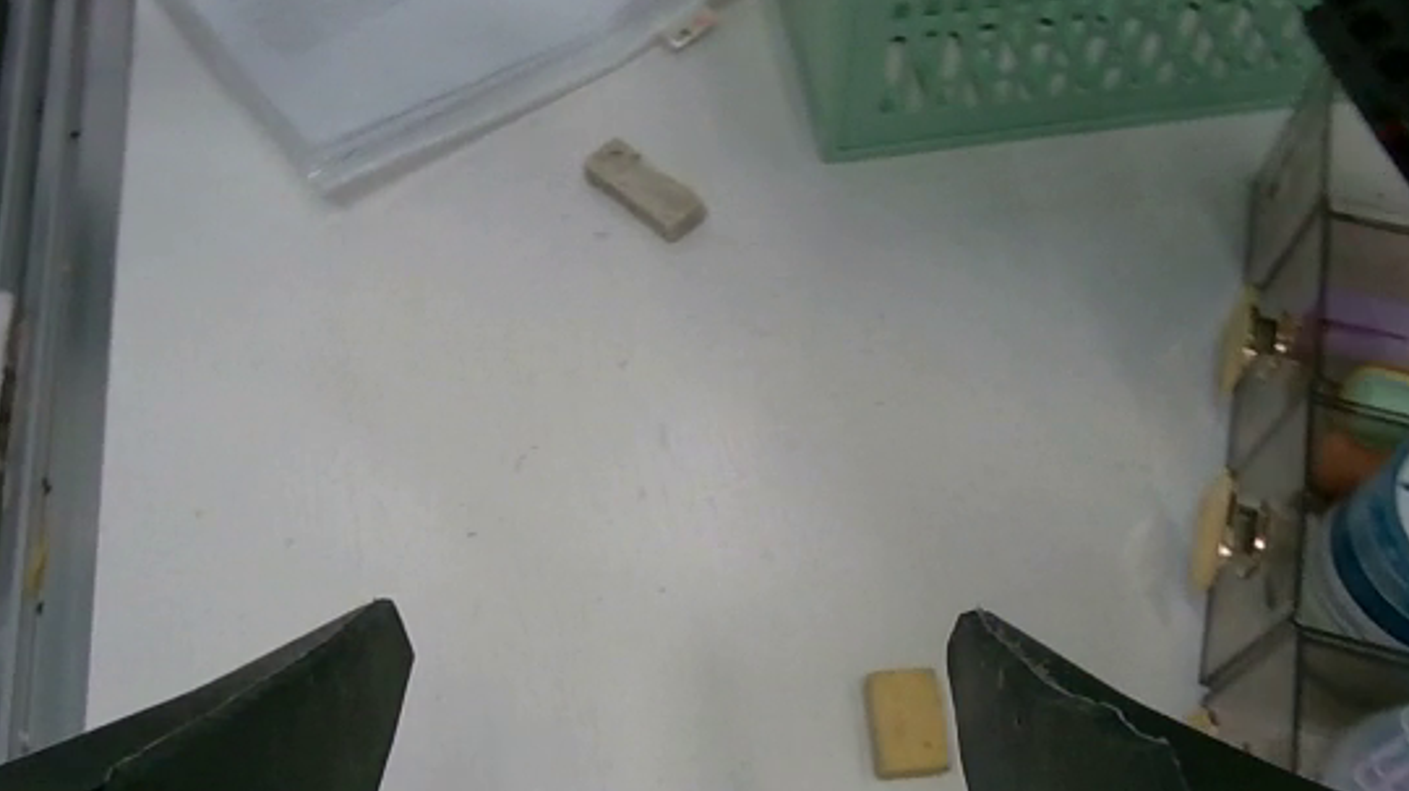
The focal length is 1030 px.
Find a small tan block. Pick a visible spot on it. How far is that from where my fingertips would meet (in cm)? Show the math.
Where the fingertips would meet: at (675, 635), depth ≈ 14.9 cm
Small tan block: at (906, 700), depth ≈ 32.3 cm
Forward = object depth − fingertip depth = 32.3 − 14.9 = 17.4 cm
Right of the fingertips ≈ 6.6 cm
Down from the fingertips ≈ 4.0 cm
Total distance = √(forward² + right² + down²) = √(17.4² + 6.6² + 4.0²) = 19.0 cm
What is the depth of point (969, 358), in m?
0.40
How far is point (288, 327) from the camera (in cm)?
41.0
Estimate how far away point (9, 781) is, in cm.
8.4
